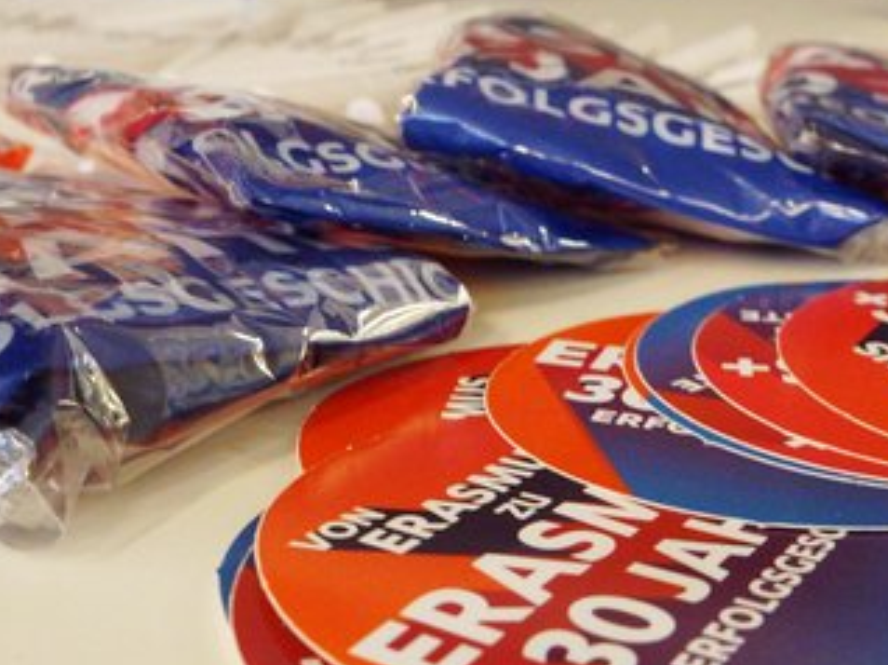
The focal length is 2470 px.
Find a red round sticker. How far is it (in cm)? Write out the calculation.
Location: (397, 403)
Opposite edges: (300, 442), (512, 347)
Size in pixels = sqrt((512 - 300)^2 + (442 - 347)^2) = 232 px
Physical size ≈ 3.9 cm
Distance from the camera = focal length * physical size / size in pixels = 2470 * 3.9 / 232 = 41.5 cm
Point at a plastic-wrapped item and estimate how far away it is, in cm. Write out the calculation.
Location: (297, 166)
Opposite edges: (12, 88), (643, 250)
Size in pixels = sqrt((643 - 12)^2 + (250 - 88)^2) = 651 px
Physical size ≈ 12.5 cm
Distance from the camera = focal length * physical size / size in pixels = 2470 * 12.5 / 651 = 47.4 cm
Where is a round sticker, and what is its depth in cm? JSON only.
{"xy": [674, 462], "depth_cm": 39.4}
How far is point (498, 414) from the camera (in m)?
0.411
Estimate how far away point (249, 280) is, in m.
0.426
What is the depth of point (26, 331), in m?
0.386
